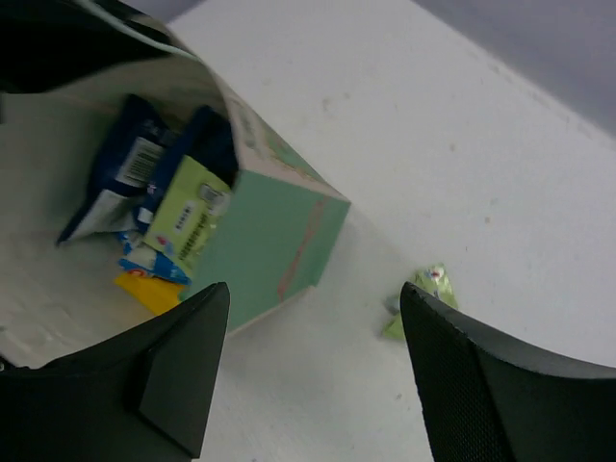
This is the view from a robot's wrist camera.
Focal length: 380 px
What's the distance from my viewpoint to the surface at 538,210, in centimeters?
45.9 centimeters
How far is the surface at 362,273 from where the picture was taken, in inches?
17.5 inches
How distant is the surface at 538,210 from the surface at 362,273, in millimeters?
231 millimeters
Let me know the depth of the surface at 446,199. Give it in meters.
0.471 meters
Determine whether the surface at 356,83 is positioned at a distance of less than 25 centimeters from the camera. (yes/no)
no
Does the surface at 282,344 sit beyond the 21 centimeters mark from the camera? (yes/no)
yes
